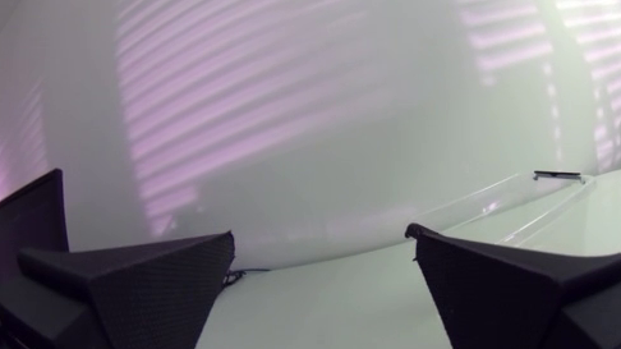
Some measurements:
<question>point [225, 47] further than 2000 millimeters from cam
Return JSON.</question>
<answer>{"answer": false}</answer>
<question>point [502, 214] further than 400 millimeters from cam
Return JSON.</question>
<answer>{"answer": true}</answer>
<question>point [505, 22] further than 400 millimeters from cam
Return JSON.</question>
<answer>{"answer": true}</answer>
<question>point [380, 312] further than 900 millimeters from cam
Return JSON.</question>
<answer>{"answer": false}</answer>
<question>point [446, 252] further than 100 millimeters from cam
Return JSON.</question>
<answer>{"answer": false}</answer>
<question>point [444, 114] further than 2000 millimeters from cam
Return JSON.</question>
<answer>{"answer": false}</answer>
<question>How far is point [281, 69] to point [380, 312], in millimeters? Return JSON.</question>
<answer>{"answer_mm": 664}</answer>
<question>Estimate depth: point [281, 69]. [millimeters] Return JSON.</question>
<answer>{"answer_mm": 784}</answer>
